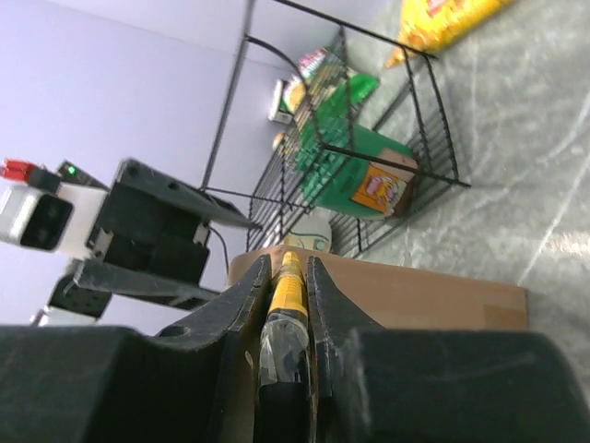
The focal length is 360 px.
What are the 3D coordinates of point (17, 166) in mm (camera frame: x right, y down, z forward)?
(-204, -38, 257)

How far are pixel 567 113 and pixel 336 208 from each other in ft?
0.800

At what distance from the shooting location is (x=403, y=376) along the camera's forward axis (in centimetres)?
3.1

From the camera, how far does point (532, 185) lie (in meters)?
0.308

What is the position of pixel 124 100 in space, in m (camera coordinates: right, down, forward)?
(-0.414, -0.279, 0.841)

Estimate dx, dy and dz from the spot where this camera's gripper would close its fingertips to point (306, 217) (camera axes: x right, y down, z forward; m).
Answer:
(0.014, -0.022, 0.509)

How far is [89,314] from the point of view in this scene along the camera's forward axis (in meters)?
0.404

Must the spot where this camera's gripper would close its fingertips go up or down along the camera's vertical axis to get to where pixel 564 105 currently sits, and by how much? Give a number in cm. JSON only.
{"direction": "up", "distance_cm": 11.1}

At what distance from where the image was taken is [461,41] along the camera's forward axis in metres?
0.428

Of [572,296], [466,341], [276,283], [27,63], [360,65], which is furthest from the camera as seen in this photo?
[27,63]

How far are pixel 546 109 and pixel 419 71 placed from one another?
0.728 feet

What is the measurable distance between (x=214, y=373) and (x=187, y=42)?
3.225 ft

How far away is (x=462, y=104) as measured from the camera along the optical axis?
409 mm

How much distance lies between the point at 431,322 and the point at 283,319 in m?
0.190

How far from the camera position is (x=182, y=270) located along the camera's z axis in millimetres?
327

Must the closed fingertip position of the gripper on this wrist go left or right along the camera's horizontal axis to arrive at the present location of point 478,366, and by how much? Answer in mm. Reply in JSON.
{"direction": "right", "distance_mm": 21}

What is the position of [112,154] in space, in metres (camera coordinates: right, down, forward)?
(-0.440, -0.150, 0.834)

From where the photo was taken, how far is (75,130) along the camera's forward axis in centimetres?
80.8

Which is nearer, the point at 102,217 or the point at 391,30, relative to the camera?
the point at 102,217

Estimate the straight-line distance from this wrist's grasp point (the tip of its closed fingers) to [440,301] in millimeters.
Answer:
152

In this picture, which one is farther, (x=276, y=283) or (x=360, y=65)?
(x=360, y=65)

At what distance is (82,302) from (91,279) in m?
0.149

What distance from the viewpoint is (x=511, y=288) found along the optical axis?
0.288 metres

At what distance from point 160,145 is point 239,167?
19.4 cm

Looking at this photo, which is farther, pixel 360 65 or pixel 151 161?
pixel 151 161

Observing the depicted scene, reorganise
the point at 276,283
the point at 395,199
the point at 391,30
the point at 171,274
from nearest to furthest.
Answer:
the point at 276,283, the point at 171,274, the point at 395,199, the point at 391,30

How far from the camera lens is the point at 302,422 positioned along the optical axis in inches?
2.89
